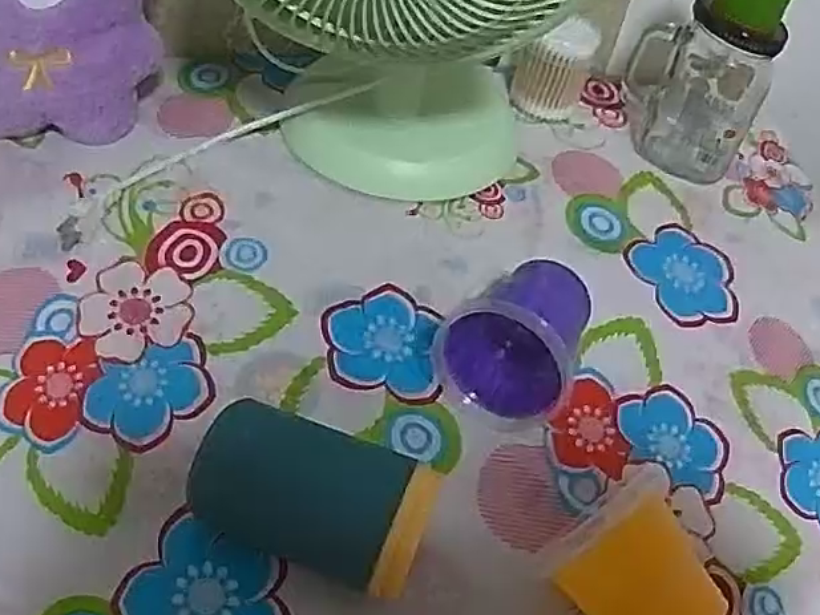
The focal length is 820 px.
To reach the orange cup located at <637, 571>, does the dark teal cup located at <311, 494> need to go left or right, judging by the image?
right
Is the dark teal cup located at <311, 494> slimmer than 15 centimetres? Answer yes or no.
Yes.
